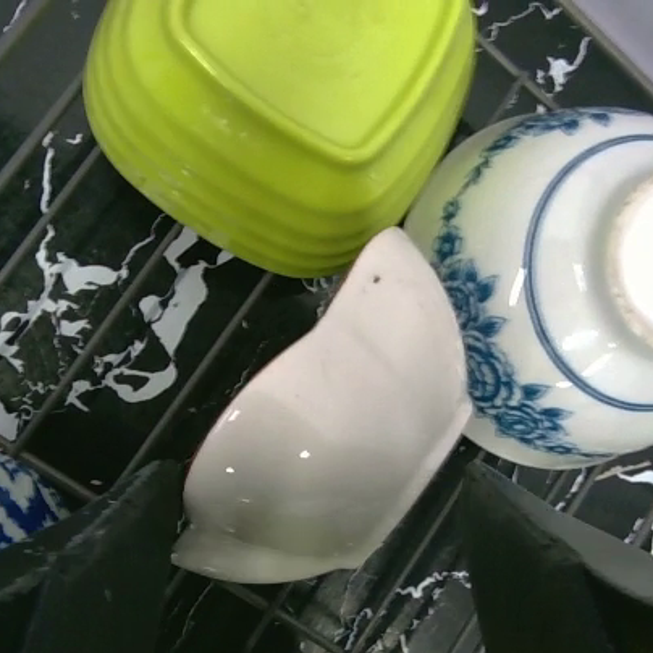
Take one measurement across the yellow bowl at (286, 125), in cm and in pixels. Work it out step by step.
True span ≈ 9.4 cm
Edges: (97, 138), (448, 138)
Apparent span = 448 - 97 = 351 px
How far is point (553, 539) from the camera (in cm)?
9.5
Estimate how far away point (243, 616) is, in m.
0.218
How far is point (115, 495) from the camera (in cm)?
11.8
